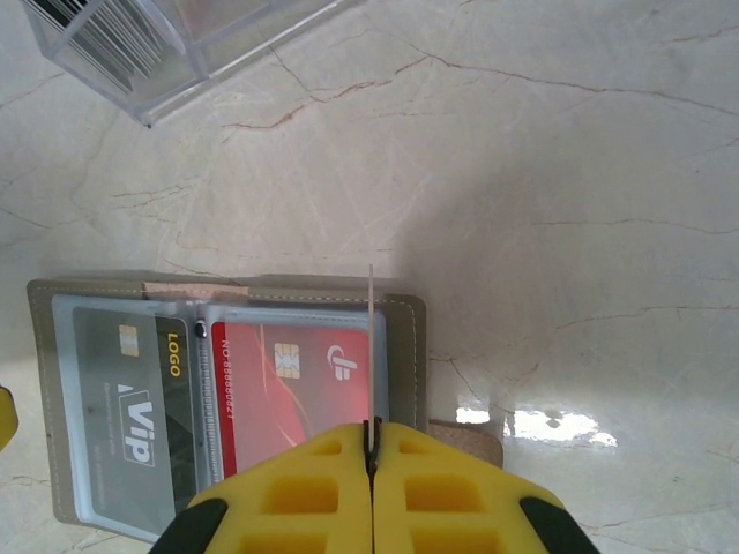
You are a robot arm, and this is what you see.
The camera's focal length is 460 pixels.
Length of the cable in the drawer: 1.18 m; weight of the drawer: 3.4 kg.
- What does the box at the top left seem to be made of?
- It seems to be made of clear plastic.
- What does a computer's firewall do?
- It filters network traffic to block unwanted connections.
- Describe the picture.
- A yellow gripper holds something thin above an open card wallet on a marble-patterned surface, with a clear box at the top left.
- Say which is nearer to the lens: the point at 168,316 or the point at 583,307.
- The point at 583,307
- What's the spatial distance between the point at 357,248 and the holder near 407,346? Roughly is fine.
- 3cm
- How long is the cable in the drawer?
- The cable in the drawer is 1.18 m long.
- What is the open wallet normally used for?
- Holding and carrying cards
